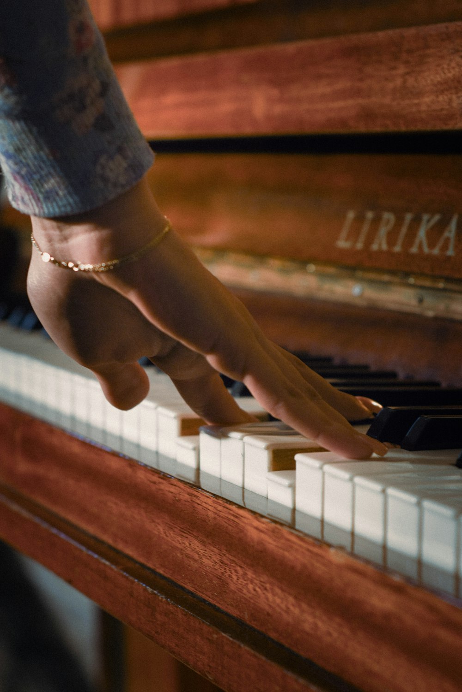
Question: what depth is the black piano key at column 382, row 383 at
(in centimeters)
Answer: 60.4 centimetres

